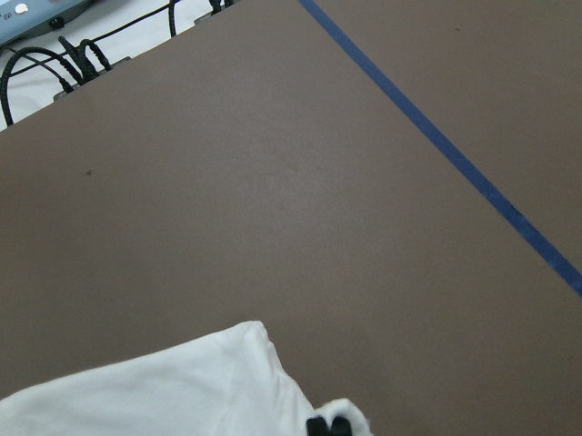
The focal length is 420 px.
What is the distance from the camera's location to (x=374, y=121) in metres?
0.297

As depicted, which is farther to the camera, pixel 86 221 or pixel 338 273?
pixel 86 221

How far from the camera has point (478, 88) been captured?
0.299 metres

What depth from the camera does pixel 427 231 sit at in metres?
0.260

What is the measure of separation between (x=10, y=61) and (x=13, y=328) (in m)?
0.229

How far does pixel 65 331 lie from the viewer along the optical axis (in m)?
0.258

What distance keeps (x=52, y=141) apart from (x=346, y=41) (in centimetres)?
24.0

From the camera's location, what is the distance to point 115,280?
0.881 feet

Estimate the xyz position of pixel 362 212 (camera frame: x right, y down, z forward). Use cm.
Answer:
(4.5, -0.3, 27.0)

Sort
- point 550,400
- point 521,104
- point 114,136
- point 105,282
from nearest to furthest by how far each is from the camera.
1. point 550,400
2. point 105,282
3. point 521,104
4. point 114,136

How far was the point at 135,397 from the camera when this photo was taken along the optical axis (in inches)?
9.32

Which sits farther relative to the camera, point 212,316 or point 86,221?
point 86,221

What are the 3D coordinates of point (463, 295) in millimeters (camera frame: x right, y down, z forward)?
(99, 46, 242)

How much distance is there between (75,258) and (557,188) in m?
0.313

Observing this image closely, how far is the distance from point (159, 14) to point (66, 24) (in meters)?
0.118

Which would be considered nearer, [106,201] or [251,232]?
[251,232]

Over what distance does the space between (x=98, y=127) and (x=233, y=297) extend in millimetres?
174

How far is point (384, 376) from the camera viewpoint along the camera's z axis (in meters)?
0.229

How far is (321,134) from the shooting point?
0.297 m

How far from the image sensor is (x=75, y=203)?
11.61 inches

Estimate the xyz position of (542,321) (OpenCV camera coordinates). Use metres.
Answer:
(0.139, 0.058, 0.232)

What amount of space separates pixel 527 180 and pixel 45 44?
0.540 meters

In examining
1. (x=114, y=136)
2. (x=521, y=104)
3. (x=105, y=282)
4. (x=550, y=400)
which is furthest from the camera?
(x=114, y=136)
